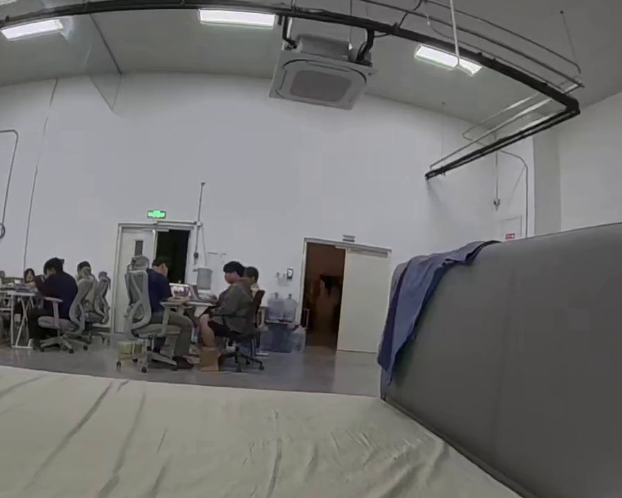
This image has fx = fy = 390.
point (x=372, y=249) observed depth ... 7.75 m
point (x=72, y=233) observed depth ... 6.70 m
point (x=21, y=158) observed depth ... 6.65 m
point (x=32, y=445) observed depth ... 0.57 m
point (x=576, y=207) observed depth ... 6.69 m
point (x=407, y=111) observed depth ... 8.30 m
